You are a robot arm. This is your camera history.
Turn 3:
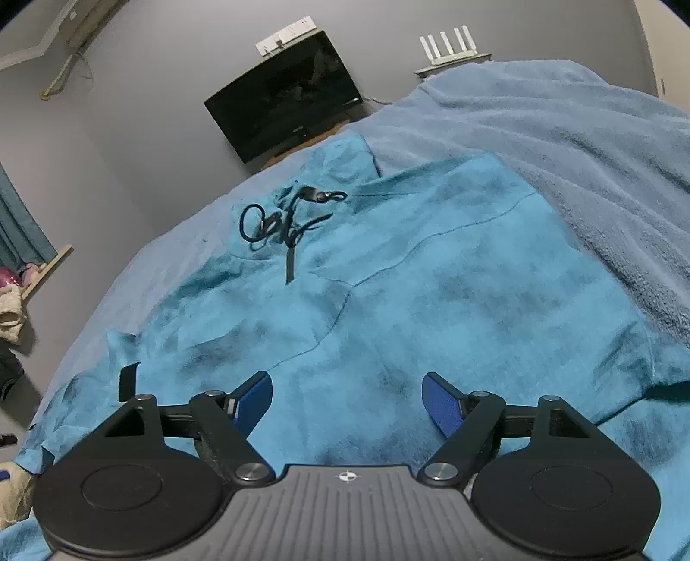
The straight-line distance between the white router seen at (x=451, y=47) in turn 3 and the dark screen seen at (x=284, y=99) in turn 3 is 0.91 m.
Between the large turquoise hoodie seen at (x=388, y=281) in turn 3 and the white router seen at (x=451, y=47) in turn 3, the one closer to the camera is the large turquoise hoodie.
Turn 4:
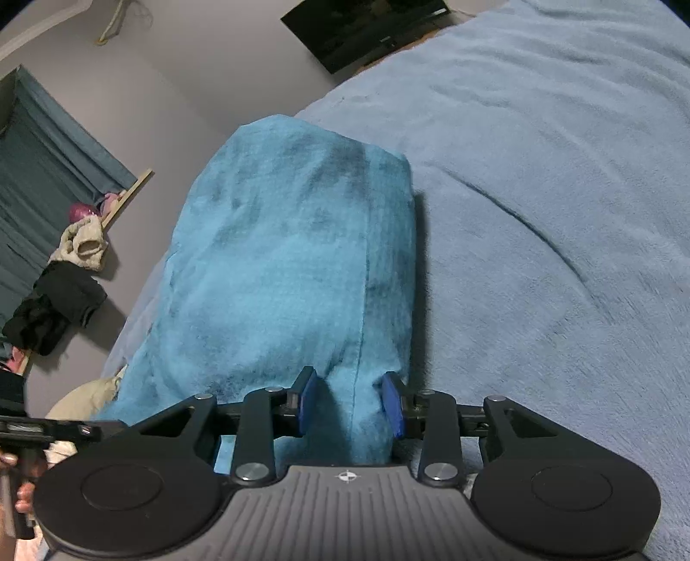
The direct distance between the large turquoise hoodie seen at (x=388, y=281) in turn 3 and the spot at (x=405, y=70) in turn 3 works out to 1.59 m.
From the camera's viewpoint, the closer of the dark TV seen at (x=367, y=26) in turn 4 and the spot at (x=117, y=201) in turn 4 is the dark TV seen at (x=367, y=26) in turn 4.
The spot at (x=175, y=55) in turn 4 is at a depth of 1.40 m.
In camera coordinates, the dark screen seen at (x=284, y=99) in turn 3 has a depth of 1.37 m.
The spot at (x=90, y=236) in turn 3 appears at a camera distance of 1.43 m.
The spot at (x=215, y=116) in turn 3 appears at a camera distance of 1.39 m.
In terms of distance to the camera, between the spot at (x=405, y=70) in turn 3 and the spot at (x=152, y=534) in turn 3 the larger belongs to the spot at (x=405, y=70) in turn 3.
